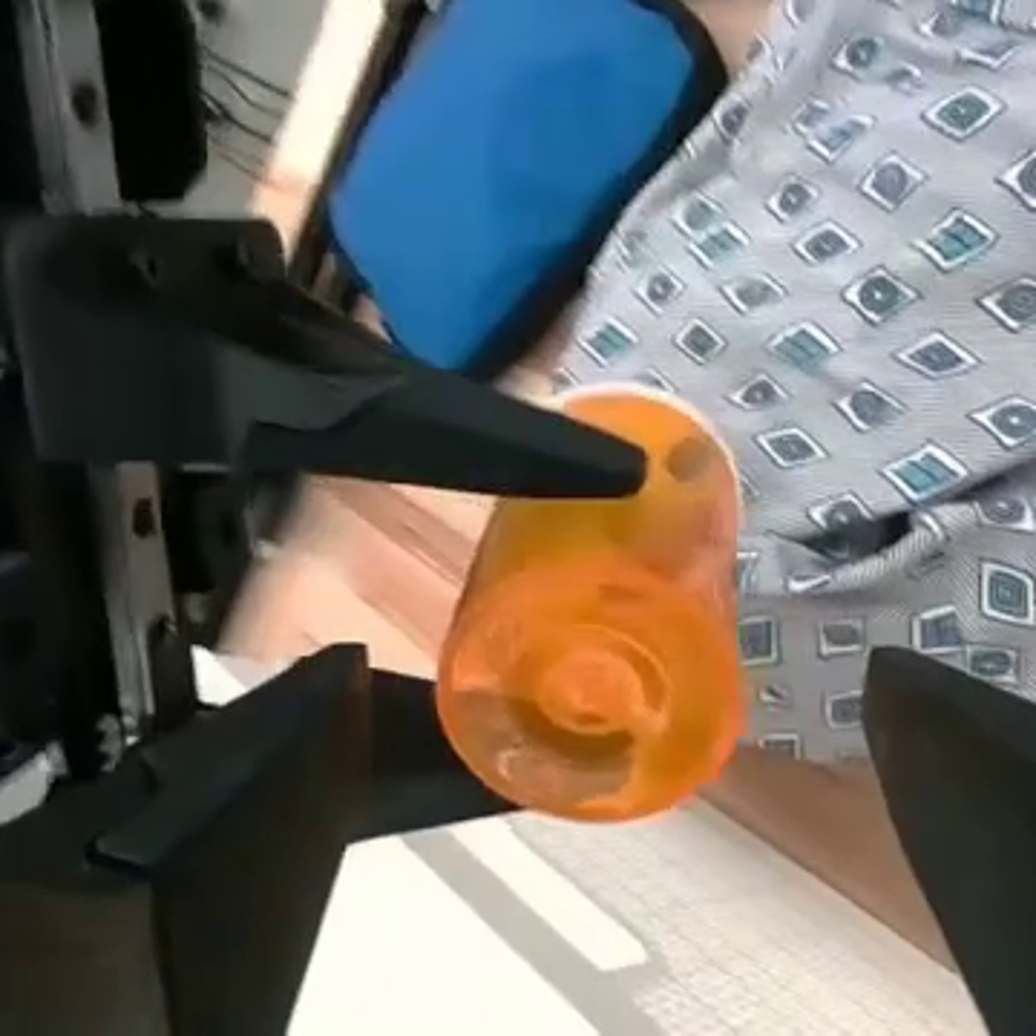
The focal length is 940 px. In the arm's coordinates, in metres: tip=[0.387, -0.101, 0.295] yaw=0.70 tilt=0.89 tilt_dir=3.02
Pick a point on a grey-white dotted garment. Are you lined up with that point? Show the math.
Grey-white dotted garment: pixel (991, 375)
Going straight down, the gripper lands at: (648, 686)
Offset right in the image: about 0.001 m
Offset up in the image: about 0.105 m
Image right, in the arm's axes = (cos(yaw), sin(yaw)) = (cos(0.70), sin(0.70)) = (0.765, 0.644)
Image up, in the arm's axes = (-sin(yaw), cos(yaw)) = (-0.644, 0.765)
Move = offset right * image right + offset up * image up = 0.001 * (0.765, 0.644) + 0.105 * (-0.644, 0.765) = (-0.067, 0.081) m
Target = tip + move = (0.387, -0.101) + (-0.067, 0.081) = (0.320, -0.020) m
Length of the move = sqrt((-0.067)^2 + 0.081^2) = 0.105 m
Lined up (within 0.02 m)? 0.105 >= 0.02, so no
